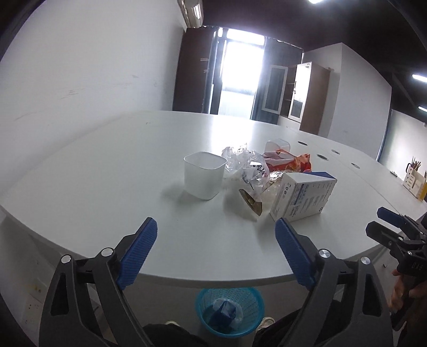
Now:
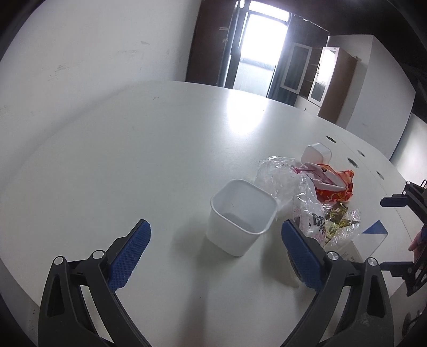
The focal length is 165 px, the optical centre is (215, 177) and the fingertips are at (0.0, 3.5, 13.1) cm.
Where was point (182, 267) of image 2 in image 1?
[167, 205]
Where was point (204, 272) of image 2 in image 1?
[182, 207]
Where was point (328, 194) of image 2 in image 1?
[282, 167]
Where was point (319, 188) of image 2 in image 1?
[273, 164]
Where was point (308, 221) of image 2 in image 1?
[253, 172]
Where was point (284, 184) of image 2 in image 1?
[241, 161]
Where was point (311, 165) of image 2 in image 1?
[269, 153]
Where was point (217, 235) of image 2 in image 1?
[190, 184]
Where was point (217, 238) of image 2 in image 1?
[191, 187]
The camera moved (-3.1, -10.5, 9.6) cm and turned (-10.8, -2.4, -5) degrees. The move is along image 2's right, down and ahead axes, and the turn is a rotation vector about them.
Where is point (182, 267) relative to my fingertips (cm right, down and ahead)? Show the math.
In image 1: (167, 205)
Lens distortion: too large to triangulate
Estimated depth ≈ 15.2 cm
Right of the camera ≈ -3.4 cm
Down from the camera ≈ 9.6 cm
From the fingertips = (right, down, depth) - fingertips = (-3.4, 9.6, 15.2) - (0.0, 3.5, 13.1) = (-3.4, 6.1, 2.1) cm
Is that point where the fingertips would close? no
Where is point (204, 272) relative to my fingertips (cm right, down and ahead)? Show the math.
In image 1: (182, 207)
Lens distortion: too large to triangulate
Estimated depth ≈ 15.2 cm
Right of the camera ≈ -1.1 cm
Down from the camera ≈ 10.0 cm
From the fingertips = (right, down, depth) - fingertips = (-1.1, 10.0, 15.2) - (0.0, 3.5, 13.1) = (-1.1, 6.5, 2.1) cm
Is that point where the fingertips would close? no
